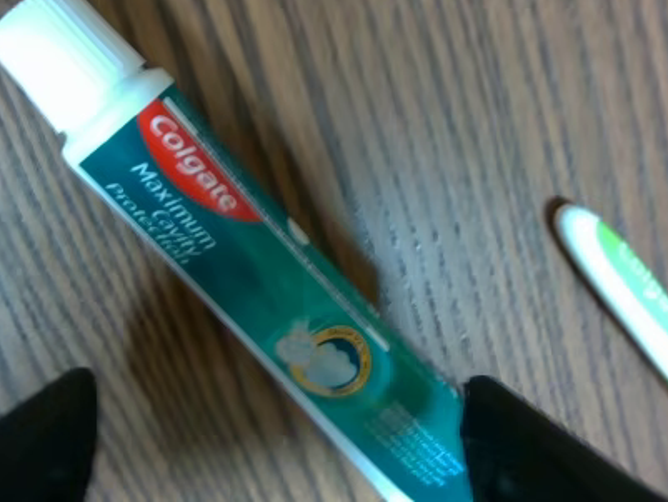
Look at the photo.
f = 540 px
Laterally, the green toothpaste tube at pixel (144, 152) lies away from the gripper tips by 2cm left.
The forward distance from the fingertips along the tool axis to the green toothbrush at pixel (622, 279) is 4cm.
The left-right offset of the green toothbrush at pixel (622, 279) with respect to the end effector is 8cm right.
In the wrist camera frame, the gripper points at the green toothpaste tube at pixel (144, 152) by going up.
